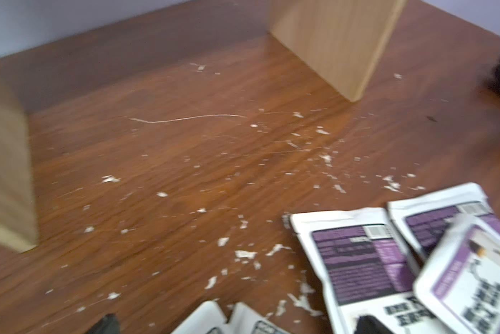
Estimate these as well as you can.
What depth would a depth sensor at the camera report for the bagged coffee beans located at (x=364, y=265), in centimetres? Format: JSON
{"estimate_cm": 19.9}
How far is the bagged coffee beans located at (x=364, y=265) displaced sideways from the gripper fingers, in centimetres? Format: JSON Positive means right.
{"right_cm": 10.6}
